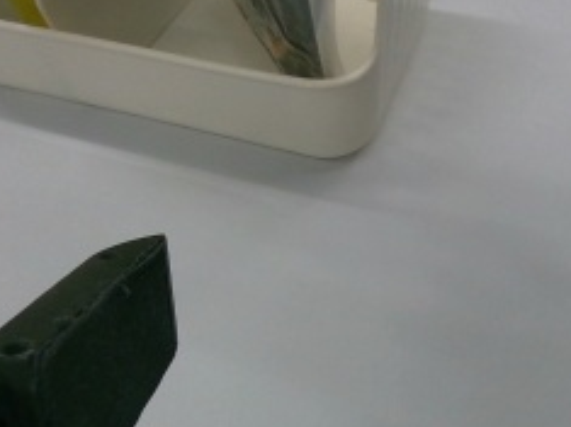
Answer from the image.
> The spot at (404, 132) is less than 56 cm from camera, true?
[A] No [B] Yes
[B] Yes
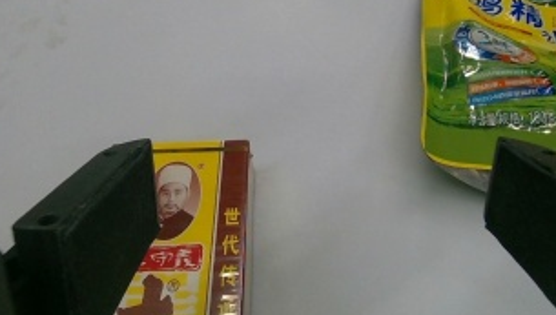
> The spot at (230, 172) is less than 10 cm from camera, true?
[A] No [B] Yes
[A] No
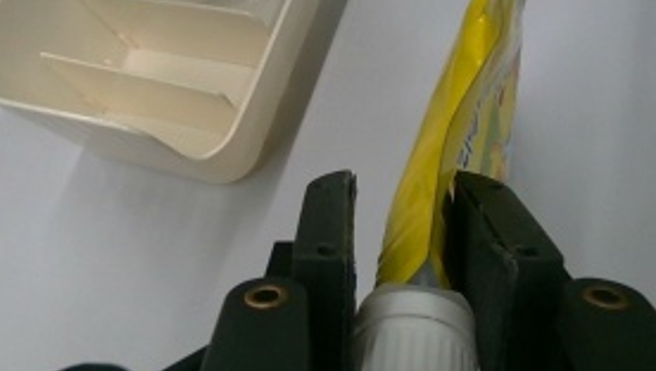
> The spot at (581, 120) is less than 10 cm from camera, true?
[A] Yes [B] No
[B] No
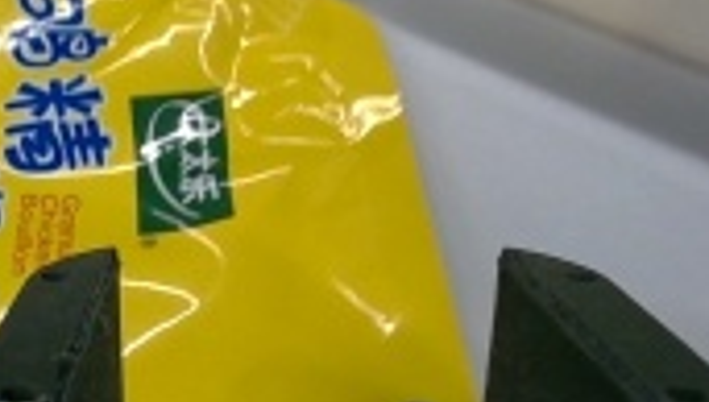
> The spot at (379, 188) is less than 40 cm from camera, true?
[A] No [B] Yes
[B] Yes
